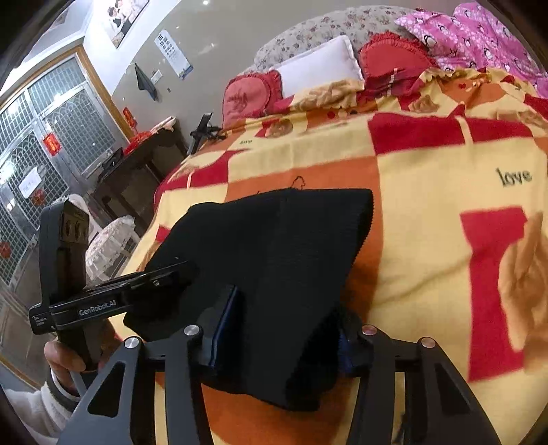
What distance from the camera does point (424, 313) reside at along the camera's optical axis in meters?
0.114

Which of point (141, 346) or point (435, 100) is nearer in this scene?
point (141, 346)

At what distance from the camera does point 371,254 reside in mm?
167

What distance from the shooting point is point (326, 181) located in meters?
0.247

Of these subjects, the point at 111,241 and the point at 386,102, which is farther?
the point at 111,241

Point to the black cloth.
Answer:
(274, 246)

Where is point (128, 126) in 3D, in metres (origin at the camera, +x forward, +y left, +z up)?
(1.848, 1.820, 1.323)

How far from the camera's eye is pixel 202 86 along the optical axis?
1250 mm

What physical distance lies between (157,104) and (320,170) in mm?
2122

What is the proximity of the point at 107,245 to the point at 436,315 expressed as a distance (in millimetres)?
1745

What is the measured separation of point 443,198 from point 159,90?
218.2 cm

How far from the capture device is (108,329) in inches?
4.88

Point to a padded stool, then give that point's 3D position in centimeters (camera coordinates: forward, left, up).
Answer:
[110, 240], at (121.2, 125.5, -4.5)

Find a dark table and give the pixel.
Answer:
(137, 164)

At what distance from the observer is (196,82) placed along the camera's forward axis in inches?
48.75

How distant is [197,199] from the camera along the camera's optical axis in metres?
0.393

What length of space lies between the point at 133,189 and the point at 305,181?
2555 millimetres

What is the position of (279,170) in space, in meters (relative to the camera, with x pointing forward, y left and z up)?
(0.299, -0.002, 0.093)

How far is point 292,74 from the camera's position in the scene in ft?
2.182

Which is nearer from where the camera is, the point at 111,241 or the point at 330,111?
the point at 330,111
